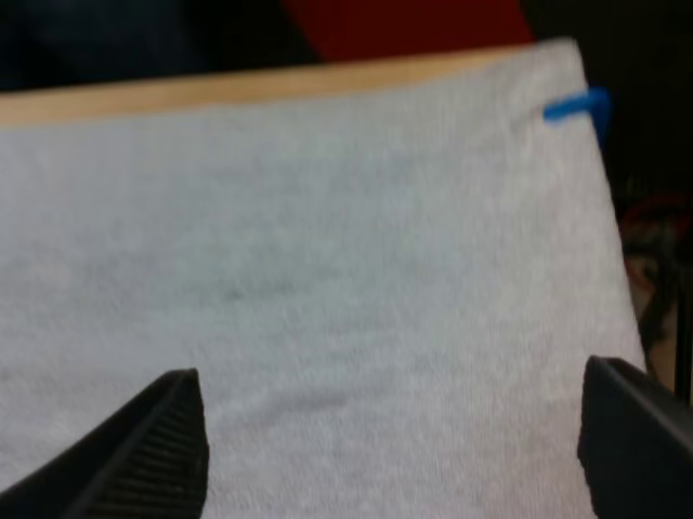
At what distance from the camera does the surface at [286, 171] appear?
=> about 57.0 cm
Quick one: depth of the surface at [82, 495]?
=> about 7.2 cm
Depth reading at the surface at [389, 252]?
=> about 52.1 cm
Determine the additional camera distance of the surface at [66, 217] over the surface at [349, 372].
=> about 9.7 cm
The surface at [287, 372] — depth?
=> about 48.2 cm
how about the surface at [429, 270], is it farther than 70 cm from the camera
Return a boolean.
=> false
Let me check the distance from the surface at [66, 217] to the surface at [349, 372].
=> about 28.9 cm
